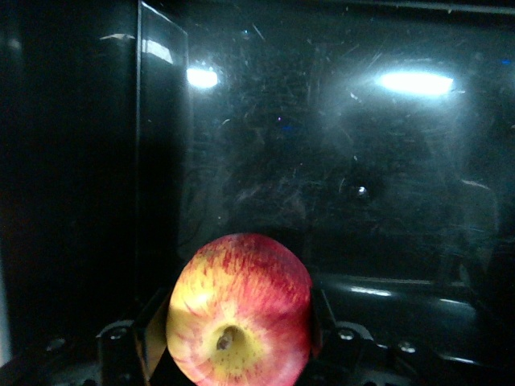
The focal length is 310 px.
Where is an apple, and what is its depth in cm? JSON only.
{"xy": [238, 319], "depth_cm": 12.7}
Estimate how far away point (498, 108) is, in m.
0.17
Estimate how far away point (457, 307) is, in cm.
20.5
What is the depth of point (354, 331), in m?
0.12
